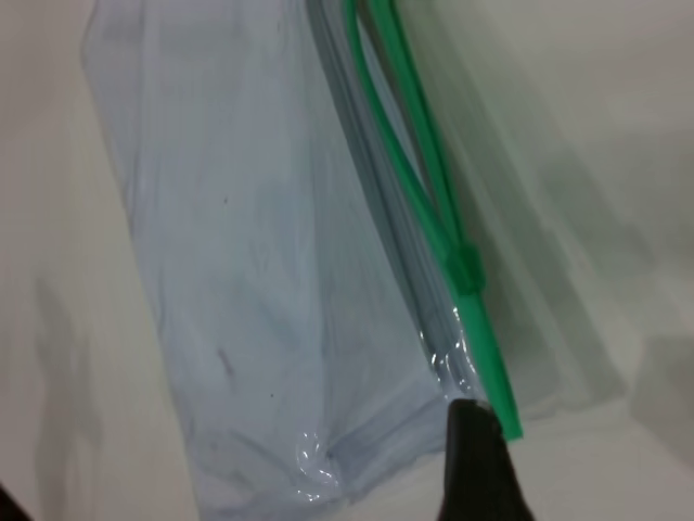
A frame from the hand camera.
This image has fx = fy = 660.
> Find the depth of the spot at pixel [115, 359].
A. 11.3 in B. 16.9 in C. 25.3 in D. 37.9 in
B.
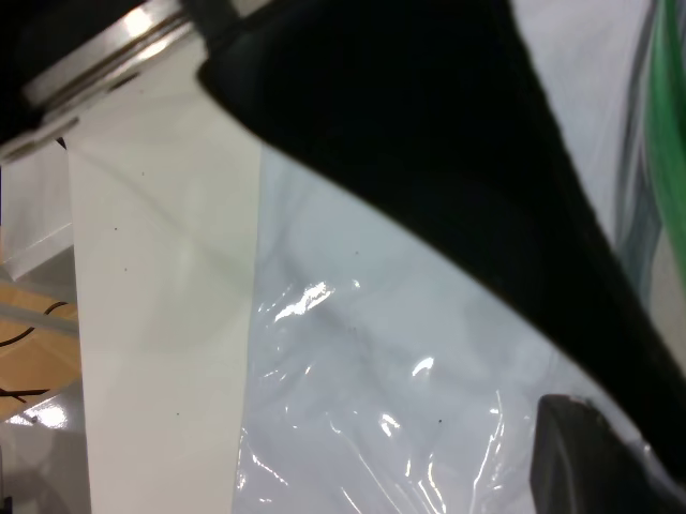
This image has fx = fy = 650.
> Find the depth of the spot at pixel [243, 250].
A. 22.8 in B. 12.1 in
B.
